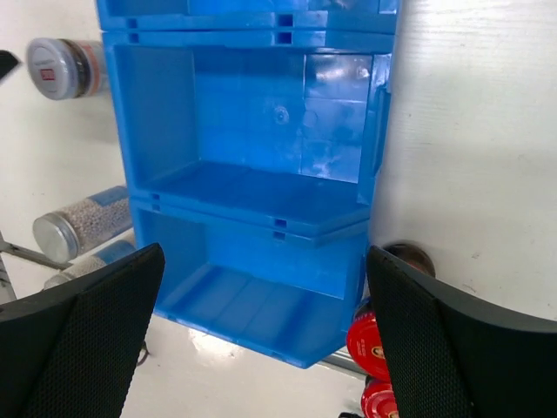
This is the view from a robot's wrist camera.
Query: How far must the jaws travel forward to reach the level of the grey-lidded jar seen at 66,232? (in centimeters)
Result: Around 13.4 cm
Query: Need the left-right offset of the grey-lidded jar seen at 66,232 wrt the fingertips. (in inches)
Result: 8.9 in left
